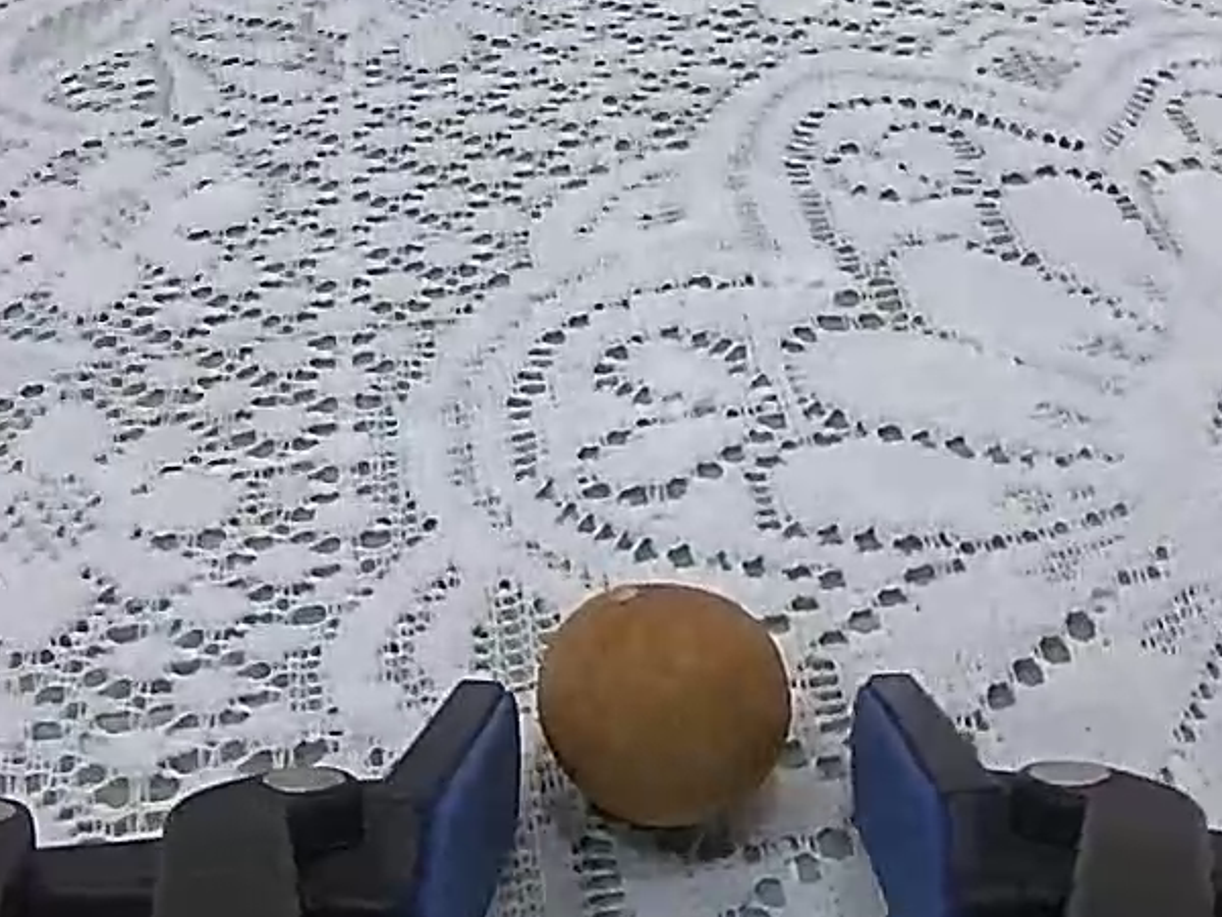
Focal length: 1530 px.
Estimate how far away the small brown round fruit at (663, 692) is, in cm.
16.4
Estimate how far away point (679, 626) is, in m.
0.159
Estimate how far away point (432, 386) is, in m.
0.224
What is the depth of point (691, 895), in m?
0.158
